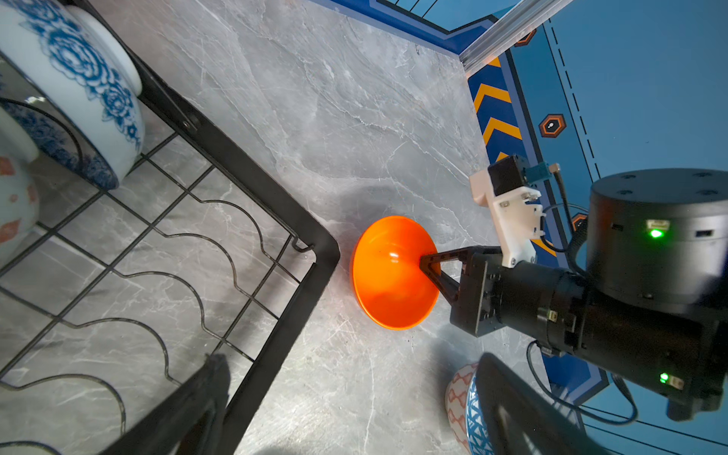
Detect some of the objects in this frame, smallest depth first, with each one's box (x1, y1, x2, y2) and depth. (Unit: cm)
- black wire dish rack: [0, 34, 339, 455]; 20.2 cm
- blue and white bowl: [445, 363, 494, 455]; 29.6 cm

